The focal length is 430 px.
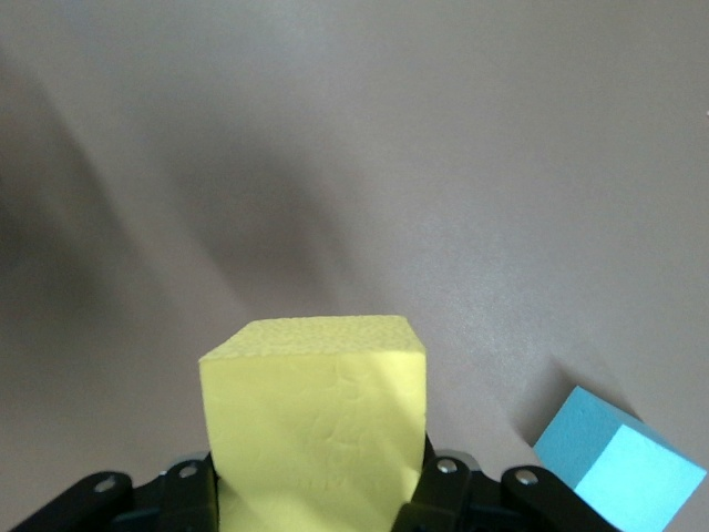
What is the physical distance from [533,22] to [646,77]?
0.08 m

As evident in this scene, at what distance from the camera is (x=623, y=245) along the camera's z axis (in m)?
0.30

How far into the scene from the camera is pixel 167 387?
12.73 inches

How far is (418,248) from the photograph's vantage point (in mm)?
303

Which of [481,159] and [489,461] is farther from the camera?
[489,461]

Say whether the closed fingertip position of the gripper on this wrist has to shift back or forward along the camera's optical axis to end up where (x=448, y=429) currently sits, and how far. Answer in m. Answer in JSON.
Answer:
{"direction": "forward", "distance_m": 0.156}

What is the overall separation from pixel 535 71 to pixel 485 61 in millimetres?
34

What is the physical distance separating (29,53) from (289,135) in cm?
19.1

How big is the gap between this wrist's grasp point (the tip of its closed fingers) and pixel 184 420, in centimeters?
21.1

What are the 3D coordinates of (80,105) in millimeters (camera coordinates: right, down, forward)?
(-195, -114, 299)

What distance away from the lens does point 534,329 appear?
308 millimetres

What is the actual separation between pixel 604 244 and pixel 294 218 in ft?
0.72

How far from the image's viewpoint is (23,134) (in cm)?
30.3

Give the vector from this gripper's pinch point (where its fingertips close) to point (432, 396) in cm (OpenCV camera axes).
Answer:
(6.7, 3.5, 15.2)

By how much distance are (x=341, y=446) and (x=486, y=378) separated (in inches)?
9.09

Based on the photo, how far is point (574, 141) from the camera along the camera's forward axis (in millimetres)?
291

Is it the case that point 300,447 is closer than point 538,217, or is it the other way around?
point 300,447

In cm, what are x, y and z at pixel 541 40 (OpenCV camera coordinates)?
(12.3, -15.2, 28.4)

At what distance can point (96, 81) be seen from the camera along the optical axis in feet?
0.97

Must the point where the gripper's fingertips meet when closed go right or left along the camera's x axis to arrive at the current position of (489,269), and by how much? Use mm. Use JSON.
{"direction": "right", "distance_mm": 104}

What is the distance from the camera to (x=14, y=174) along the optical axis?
1.005 ft

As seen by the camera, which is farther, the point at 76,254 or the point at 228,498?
the point at 76,254

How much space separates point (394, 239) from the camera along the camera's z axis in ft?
0.99

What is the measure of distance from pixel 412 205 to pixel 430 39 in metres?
0.11

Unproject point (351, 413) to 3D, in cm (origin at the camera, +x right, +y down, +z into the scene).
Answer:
(-0.1, 3.6, 10.7)
